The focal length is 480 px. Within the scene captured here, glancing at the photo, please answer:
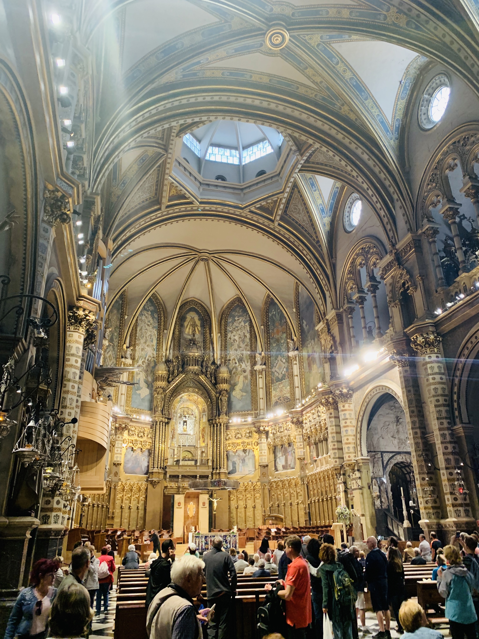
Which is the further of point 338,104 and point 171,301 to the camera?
point 171,301

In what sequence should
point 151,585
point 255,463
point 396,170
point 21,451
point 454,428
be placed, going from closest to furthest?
1. point 151,585
2. point 21,451
3. point 454,428
4. point 396,170
5. point 255,463

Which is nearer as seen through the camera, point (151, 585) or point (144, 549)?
point (151, 585)

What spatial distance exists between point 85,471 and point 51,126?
1098cm

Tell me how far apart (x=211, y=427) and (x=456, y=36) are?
922 inches

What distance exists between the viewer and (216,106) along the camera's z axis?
1791cm

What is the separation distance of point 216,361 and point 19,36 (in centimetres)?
2592

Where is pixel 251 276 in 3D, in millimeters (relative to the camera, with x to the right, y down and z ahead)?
(708, -2638, 29469)

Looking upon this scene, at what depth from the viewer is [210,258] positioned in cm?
2892

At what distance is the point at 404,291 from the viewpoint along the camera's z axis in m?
17.2

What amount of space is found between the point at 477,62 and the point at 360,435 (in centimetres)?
1405

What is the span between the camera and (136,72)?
15.1m

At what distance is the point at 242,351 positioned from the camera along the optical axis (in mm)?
31453

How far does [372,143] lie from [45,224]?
13.3m

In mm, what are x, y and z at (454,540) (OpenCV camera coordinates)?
(3546, 3643, 7965)

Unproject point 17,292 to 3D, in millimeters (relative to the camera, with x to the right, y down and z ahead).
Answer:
(-3686, -441, 8000)

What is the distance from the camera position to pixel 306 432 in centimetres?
2536

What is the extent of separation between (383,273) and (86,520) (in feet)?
59.5

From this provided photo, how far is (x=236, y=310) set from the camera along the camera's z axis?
32219 mm

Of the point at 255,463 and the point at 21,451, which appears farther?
the point at 255,463

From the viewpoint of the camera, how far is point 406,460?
68.6 feet

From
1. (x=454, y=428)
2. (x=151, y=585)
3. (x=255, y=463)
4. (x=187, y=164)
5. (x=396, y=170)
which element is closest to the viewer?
(x=151, y=585)

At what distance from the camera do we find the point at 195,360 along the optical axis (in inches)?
1219
